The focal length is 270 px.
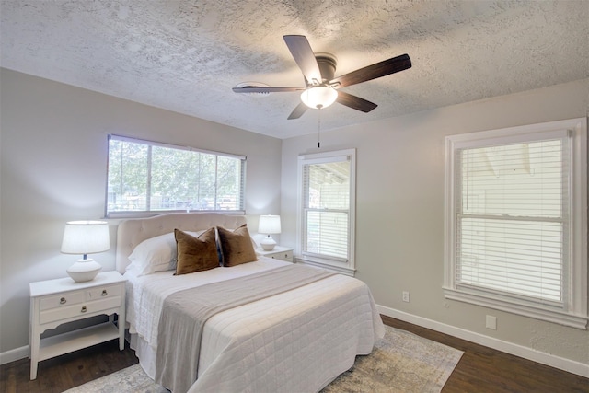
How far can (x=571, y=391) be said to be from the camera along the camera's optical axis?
83.3 inches

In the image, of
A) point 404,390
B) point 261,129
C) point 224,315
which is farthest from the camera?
point 261,129

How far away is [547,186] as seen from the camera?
2527 mm

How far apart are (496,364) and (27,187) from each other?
14.9 ft

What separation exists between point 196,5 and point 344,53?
1.06 m

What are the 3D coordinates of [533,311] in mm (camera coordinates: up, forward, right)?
(-1086, 2551, 2254)

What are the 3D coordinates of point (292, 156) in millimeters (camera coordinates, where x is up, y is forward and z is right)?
(683, 4664, -40)

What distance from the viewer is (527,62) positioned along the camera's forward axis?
2105mm

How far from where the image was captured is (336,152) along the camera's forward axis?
4.04m

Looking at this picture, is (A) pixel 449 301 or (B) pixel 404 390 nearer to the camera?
(B) pixel 404 390

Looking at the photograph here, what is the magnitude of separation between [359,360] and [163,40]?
3048 millimetres

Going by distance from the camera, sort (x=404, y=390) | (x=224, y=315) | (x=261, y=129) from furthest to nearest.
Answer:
(x=261, y=129), (x=404, y=390), (x=224, y=315)

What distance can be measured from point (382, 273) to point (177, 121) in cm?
330

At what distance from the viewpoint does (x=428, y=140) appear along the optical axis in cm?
322

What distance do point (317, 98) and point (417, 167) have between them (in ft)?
6.26

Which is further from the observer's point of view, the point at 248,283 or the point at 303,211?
the point at 303,211

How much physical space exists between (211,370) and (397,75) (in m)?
2.56

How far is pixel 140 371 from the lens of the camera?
225cm

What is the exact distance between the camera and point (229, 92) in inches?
110

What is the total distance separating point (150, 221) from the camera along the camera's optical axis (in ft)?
10.1

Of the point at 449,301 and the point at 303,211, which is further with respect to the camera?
the point at 303,211

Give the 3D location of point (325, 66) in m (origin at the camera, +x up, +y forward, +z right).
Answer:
(1.00, 2.09, 0.24)

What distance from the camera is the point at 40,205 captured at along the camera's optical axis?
249 centimetres
